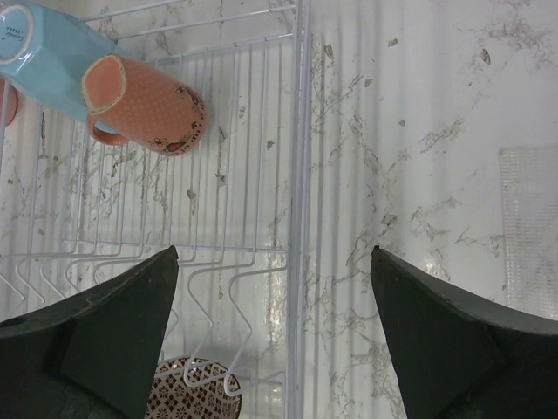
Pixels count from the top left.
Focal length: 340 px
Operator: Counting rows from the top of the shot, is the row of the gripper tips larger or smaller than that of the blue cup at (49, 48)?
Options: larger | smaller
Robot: larger
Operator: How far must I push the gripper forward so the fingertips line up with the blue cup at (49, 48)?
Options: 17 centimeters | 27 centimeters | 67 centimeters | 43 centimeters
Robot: 17 centimeters
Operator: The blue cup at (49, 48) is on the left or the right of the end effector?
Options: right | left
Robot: left
